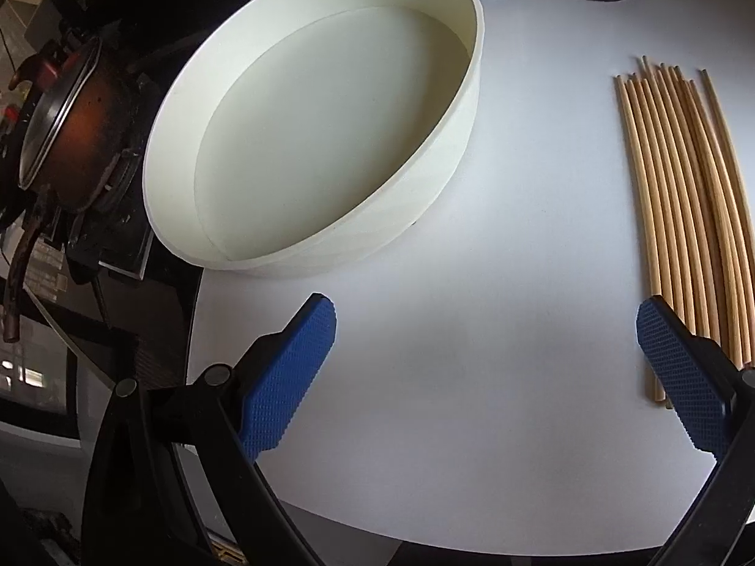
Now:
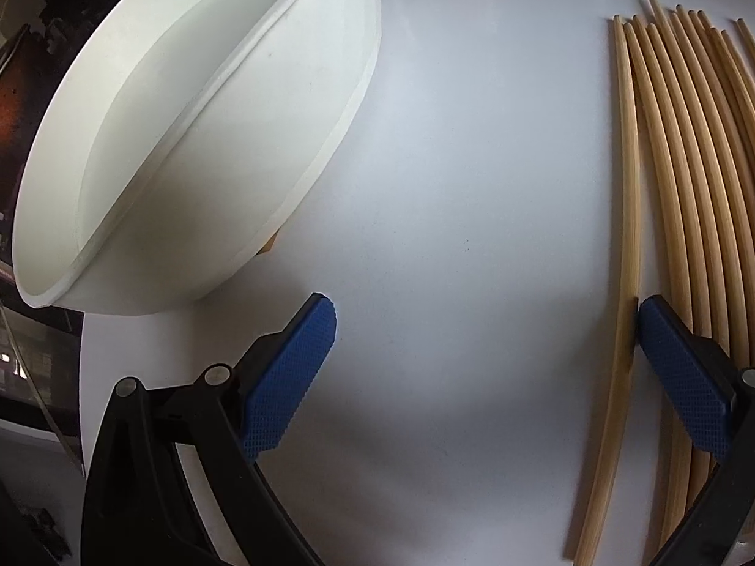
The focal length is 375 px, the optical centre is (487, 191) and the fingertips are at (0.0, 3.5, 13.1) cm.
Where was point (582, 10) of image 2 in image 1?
[595, 69]
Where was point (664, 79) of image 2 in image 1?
[652, 125]
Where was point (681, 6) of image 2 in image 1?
[664, 63]
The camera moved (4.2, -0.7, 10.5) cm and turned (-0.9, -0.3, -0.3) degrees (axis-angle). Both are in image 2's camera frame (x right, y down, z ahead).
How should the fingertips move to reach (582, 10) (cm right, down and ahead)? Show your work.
Match in image 1: (595, 69)
Lens distortion: too large to triangulate
Depth ≈ 17.9 cm
Right of the camera ≈ 5.1 cm
Down from the camera ≈ -9.6 cm
Offset = (right, down, depth) - fingertips = (5.1, -9.6, 17.9) - (0.0, 3.5, 13.1) = (5.1, -13.1, 4.8) cm
Is that point where the fingertips would close? no
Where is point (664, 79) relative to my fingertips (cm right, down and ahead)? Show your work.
Match in image 1: (652, 125)
Lens distortion: too large to triangulate
Depth ≈ 15.1 cm
Right of the camera ≈ 8.0 cm
Down from the camera ≈ -5.1 cm
Offset = (right, down, depth) - fingertips = (8.0, -5.1, 15.1) - (0.0, 3.5, 13.1) = (8.0, -8.6, 2.0) cm
Is that point where the fingertips would close? no
